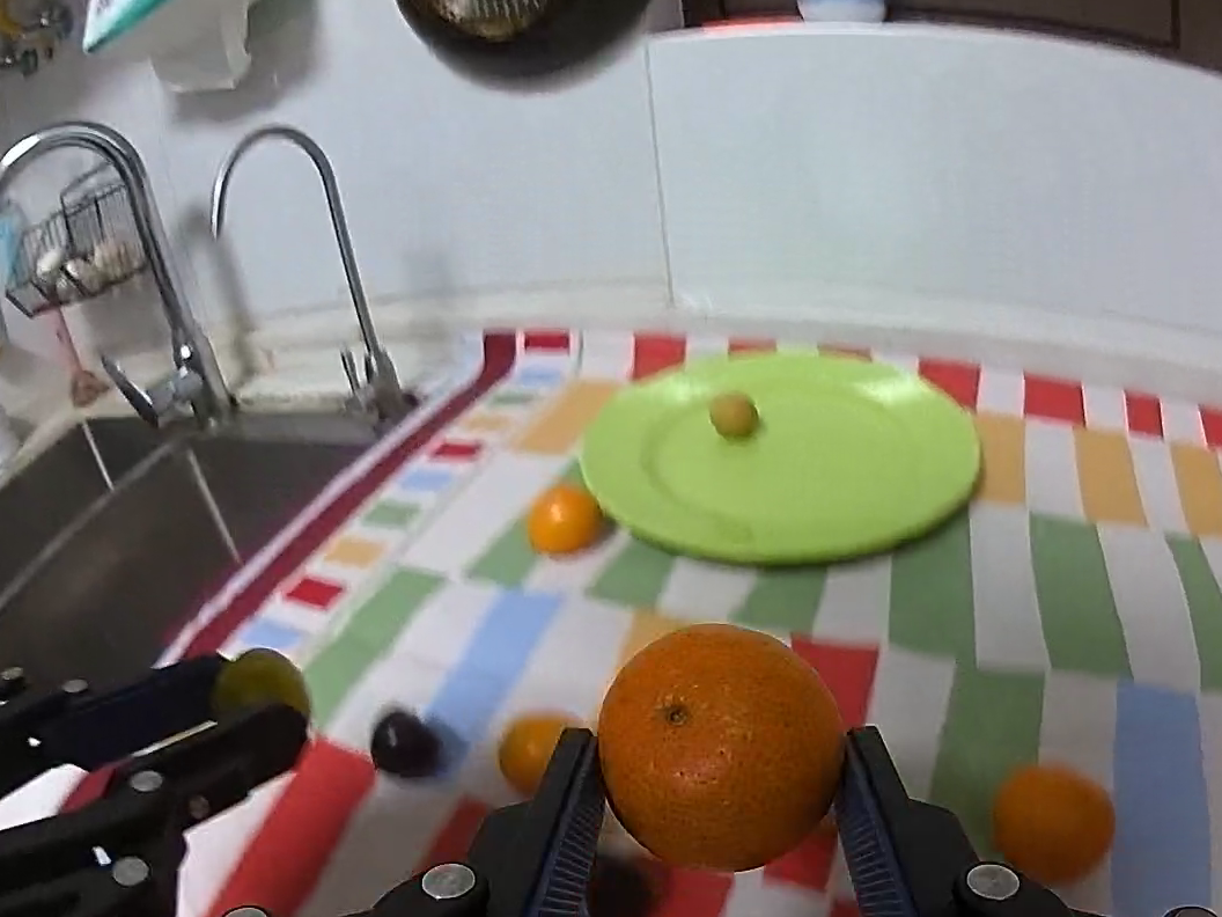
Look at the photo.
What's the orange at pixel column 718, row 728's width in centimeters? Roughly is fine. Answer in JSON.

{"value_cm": 4}

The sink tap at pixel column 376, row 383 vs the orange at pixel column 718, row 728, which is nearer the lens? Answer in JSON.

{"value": "orange"}

